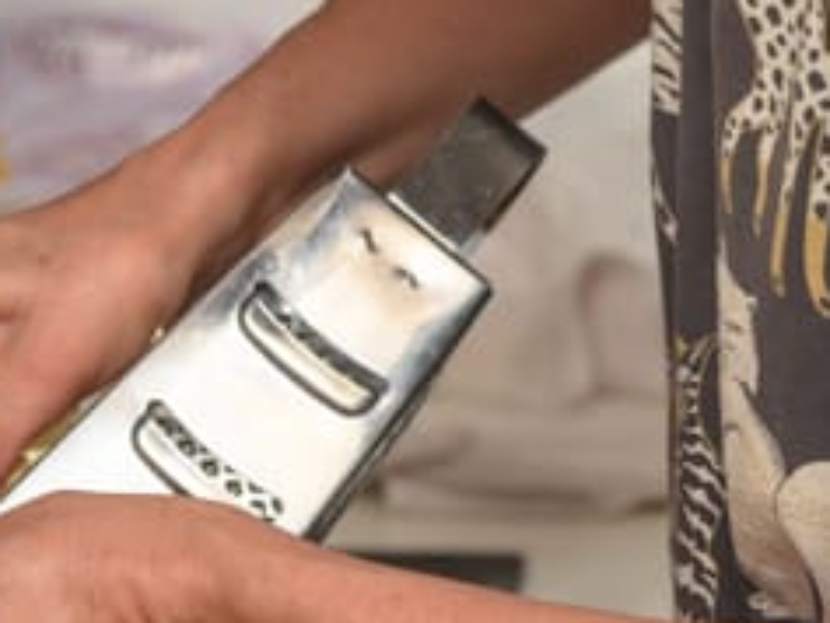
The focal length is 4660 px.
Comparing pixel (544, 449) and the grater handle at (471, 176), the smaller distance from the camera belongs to the grater handle at (471, 176).
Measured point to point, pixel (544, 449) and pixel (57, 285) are 0.5 m apart.
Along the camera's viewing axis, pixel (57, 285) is 1.4 m out.
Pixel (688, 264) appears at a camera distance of 1.3 m.
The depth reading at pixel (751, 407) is 1.2 m.
